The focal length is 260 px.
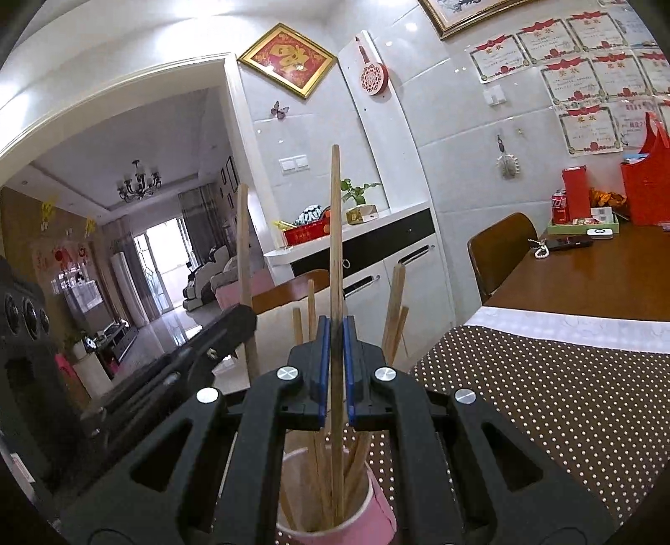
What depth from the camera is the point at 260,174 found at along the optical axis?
4.050 feet

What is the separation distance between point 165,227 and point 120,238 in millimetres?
1011

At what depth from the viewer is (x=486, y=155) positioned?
1.015m

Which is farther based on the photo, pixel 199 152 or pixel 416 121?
pixel 199 152

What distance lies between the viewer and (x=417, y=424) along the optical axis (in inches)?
2.14

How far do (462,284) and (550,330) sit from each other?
119.9 cm

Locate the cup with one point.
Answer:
[359,522]

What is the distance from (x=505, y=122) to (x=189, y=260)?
5.332 meters

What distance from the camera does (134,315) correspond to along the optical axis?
12.118 feet

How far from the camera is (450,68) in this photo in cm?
93.2

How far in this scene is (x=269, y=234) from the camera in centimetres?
128.1

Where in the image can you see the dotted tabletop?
(545, 403)

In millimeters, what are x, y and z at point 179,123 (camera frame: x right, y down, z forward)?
(-1921, -1650, 2421)

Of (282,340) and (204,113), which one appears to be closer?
(282,340)

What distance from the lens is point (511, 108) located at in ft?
2.610

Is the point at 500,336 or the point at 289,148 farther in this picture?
the point at 289,148

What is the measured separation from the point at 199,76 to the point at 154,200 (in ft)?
13.130

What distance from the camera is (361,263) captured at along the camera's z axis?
115.7 centimetres

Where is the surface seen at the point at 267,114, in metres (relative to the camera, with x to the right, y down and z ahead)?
(-0.382, -0.805, 1.246)
